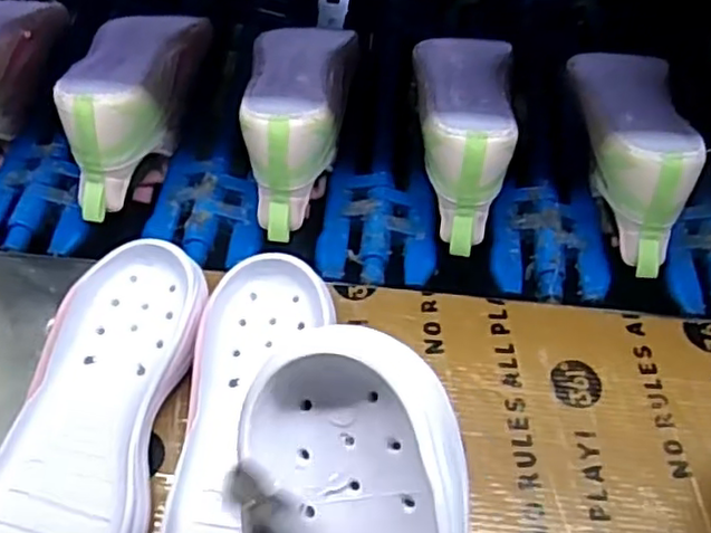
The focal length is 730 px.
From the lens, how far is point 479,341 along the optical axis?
0.495 meters

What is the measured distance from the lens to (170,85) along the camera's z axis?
23.36 inches

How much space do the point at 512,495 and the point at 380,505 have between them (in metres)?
0.192

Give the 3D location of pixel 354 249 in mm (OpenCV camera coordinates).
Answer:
(-1, -13, 586)

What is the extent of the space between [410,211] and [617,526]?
287 millimetres

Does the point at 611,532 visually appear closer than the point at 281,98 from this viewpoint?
Yes

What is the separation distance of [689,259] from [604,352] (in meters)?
0.148

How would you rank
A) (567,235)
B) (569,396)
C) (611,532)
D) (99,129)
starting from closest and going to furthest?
1. (611,532)
2. (569,396)
3. (99,129)
4. (567,235)

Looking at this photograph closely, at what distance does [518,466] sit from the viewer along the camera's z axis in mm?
448

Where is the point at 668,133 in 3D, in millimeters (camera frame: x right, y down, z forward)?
(228, -97, 533)

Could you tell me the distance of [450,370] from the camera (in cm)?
48.2

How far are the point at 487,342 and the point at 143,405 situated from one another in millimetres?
226

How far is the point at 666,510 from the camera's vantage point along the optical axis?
0.434 m

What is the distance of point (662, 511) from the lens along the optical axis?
0.433 m

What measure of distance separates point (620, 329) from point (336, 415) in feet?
0.960

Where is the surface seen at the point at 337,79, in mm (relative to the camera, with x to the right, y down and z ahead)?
(-15, -155, 607)

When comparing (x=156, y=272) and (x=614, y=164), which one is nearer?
(x=156, y=272)

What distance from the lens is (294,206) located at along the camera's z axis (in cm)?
55.3

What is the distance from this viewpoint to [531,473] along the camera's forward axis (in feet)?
1.459

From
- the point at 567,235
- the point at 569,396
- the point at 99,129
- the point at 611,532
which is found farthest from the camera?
the point at 567,235

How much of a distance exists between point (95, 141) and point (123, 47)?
114mm

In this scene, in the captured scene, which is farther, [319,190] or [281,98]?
[319,190]

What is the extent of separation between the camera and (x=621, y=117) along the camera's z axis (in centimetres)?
55.8
